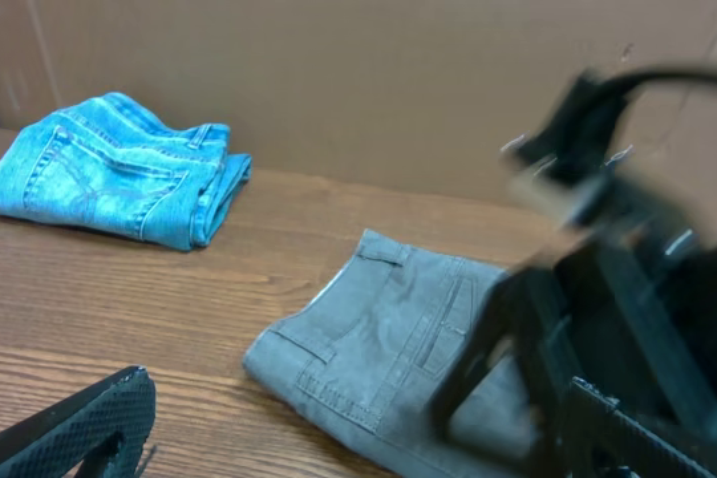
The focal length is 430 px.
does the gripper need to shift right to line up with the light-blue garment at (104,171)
Nope.

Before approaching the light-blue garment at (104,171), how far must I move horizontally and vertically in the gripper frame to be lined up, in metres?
left 0.266, down 0.060

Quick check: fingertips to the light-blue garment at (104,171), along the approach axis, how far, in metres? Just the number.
0.356

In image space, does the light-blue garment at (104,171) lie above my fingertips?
Yep.

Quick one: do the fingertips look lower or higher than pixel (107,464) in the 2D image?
Higher.

